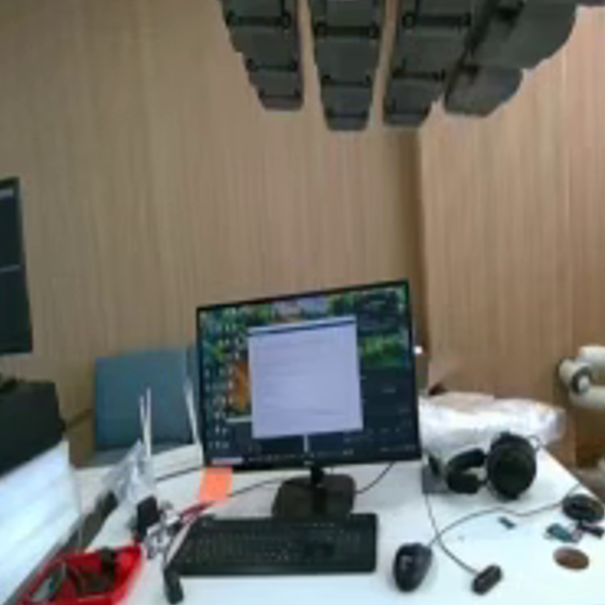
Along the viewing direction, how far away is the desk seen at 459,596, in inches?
I'd say 30.0 inches.
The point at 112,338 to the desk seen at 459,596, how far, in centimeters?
~244.3 centimeters
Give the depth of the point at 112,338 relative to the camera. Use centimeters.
It's roughly 274.3 centimeters from the lens.
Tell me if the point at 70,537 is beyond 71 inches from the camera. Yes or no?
no
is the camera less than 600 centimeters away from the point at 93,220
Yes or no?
yes
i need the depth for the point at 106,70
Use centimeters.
Approximately 267.1 centimeters.
